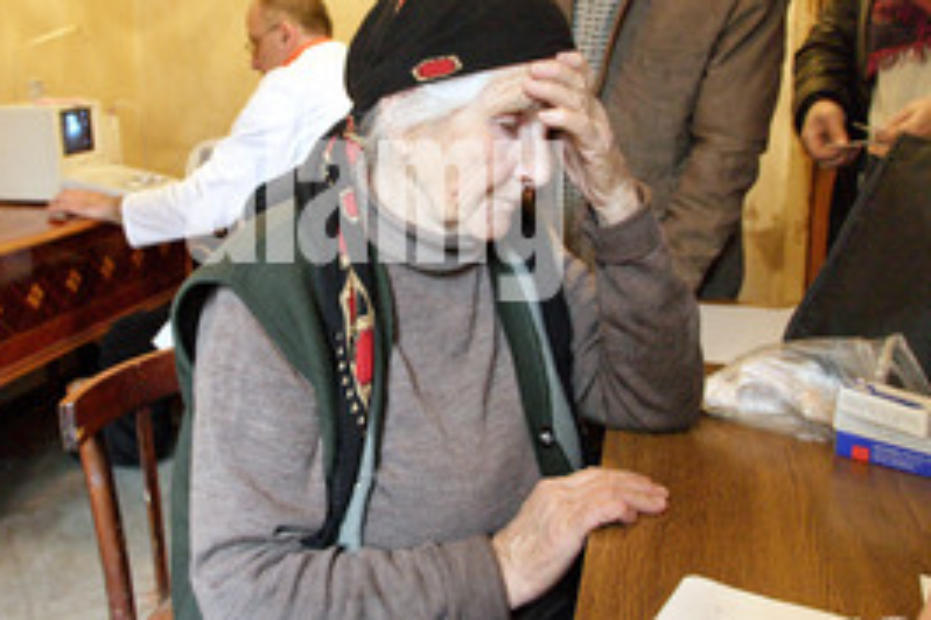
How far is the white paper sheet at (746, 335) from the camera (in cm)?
161.4
